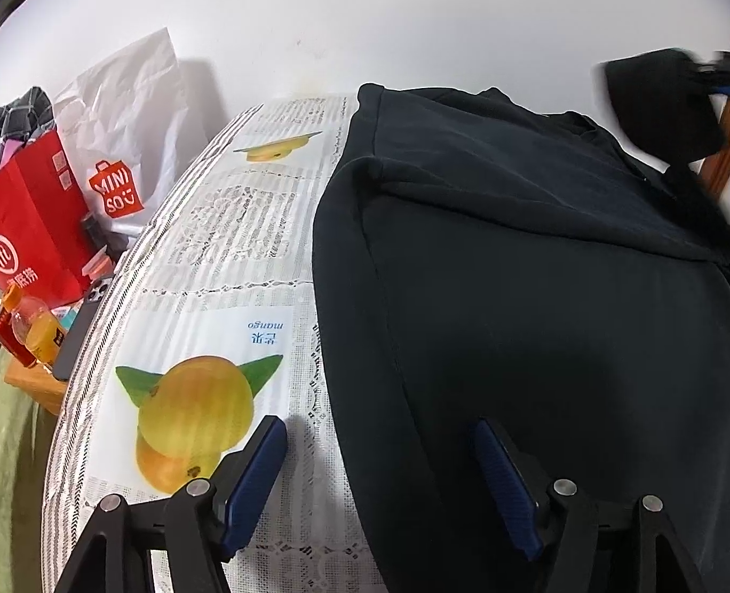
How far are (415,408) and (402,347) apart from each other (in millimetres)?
27

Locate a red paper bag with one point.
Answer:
(29,222)

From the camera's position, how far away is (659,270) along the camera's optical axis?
0.186 m

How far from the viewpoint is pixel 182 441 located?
10.7 cm

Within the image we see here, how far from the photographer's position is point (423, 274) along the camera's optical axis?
162 millimetres

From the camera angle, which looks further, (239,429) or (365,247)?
(365,247)

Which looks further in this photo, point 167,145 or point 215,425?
point 167,145

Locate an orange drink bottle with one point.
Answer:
(33, 329)

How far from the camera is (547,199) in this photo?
210 mm

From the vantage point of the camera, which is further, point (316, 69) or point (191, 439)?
point (316, 69)

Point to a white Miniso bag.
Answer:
[130,115]

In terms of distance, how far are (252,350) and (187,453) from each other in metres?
0.053

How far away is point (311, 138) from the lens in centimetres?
29.5

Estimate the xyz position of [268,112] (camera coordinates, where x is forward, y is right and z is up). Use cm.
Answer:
(36.5, -12.5, 23.9)

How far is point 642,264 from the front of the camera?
0.613 feet

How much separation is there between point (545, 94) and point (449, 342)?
50.9 cm

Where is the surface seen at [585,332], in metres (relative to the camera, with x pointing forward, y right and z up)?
(0.143, 0.114, -0.015)

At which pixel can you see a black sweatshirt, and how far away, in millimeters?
(546,285), 162 millimeters

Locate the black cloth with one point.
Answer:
(653, 109)

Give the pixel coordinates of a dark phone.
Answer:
(82, 329)

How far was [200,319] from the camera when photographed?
0.149m

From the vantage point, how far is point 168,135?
361mm
